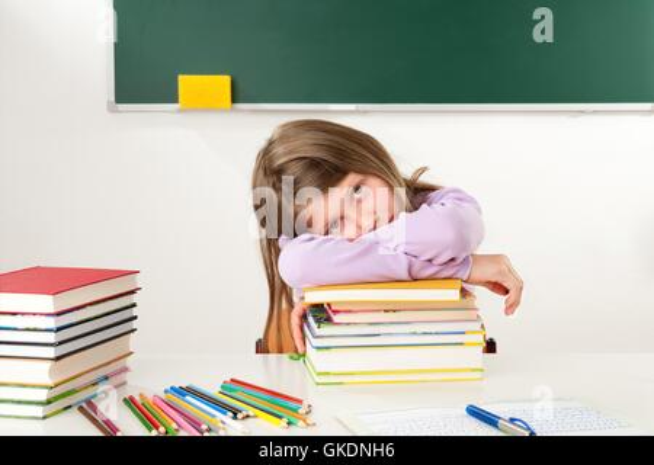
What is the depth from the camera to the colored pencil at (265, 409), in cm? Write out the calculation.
Edge pixels: (229, 396), (309, 424)
True size across the view ≈ 10.0 cm
Size in pixels = sqrt((309 - 229)^2 + (424 - 396)^2) = 85 px
Focal length ≈ 710 px
Depth = focal length * true size / size in pixels = 710 * 10.0 / 85 = 83.5 cm
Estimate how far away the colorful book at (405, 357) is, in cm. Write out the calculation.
Edge pixels: (306, 359), (482, 359)
True size across the view ≈ 24.4 cm
Size in pixels = 482 - 306 = 176 px
Depth = focal length * true size / size in pixels = 710 * 24.4 / 176 = 98.4 cm
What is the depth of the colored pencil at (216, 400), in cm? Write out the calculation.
Edge pixels: (187, 385), (245, 418)
True size across the view ≈ 8.0 cm
Size in pixels = sqrt((245 - 187)^2 + (418 - 385)^2) = 67 px
Depth = focal length * true size / size in pixels = 710 * 8.0 / 67 = 84.8 cm
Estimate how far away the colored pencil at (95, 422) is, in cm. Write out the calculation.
Edge pixels: (79, 406), (110, 436)
True size across the view ≈ 4.9 cm
Size in pixels = sqrt((110 - 79)^2 + (436 - 406)^2) = 43 px
Depth = focal length * true size / size in pixels = 710 * 4.9 / 43 = 80.9 cm
